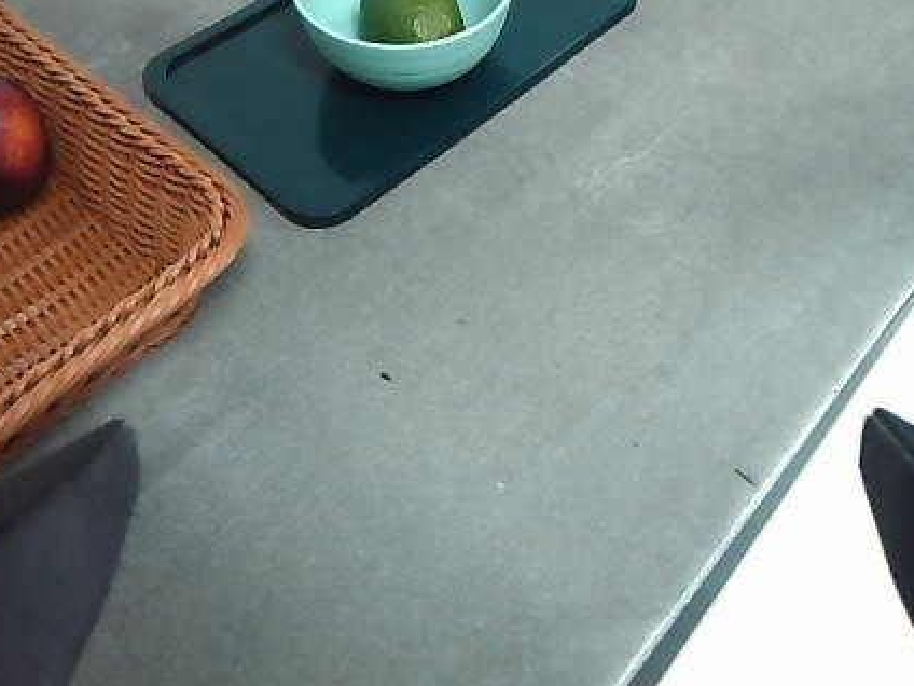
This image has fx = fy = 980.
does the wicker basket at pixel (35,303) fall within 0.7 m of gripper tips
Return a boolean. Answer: true
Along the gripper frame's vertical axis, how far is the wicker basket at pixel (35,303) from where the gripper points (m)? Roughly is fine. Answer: down: 0.13
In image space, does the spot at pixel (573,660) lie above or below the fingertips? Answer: below
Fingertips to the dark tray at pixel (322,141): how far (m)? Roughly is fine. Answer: 0.41
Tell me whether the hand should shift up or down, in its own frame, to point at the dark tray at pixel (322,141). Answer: down
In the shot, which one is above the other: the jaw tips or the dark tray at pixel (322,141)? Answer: the dark tray at pixel (322,141)
